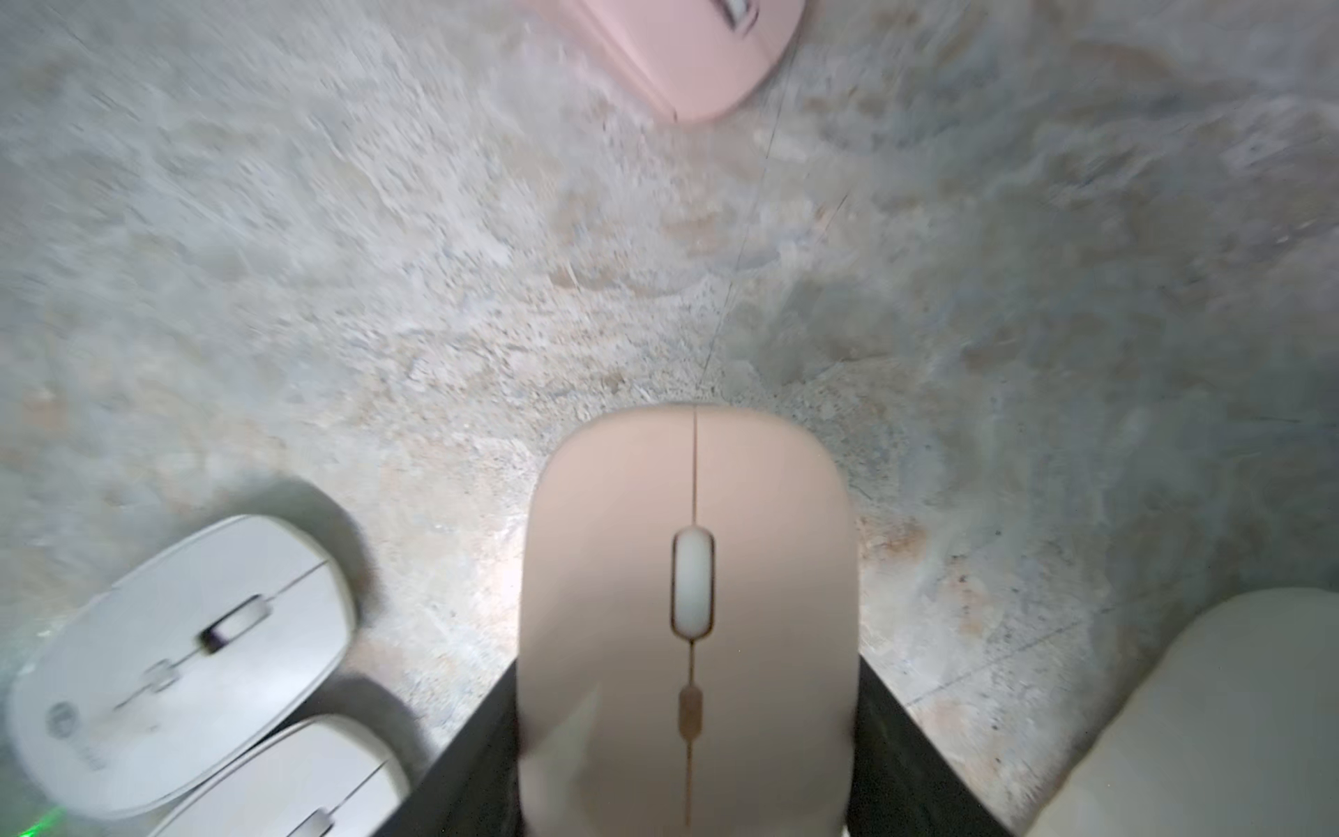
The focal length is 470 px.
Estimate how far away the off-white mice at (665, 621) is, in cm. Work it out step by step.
Actual span ≈ 5.1 cm
Edge pixels: (520, 621), (857, 621)
Span in pixels = 857 − 520 = 337 px
Depth = focal length × actual span ÷ span in pixels = 470 × 5.1 ÷ 337 = 7.1 cm
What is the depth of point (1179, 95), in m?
0.14
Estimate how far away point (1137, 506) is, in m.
0.15
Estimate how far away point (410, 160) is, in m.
0.14
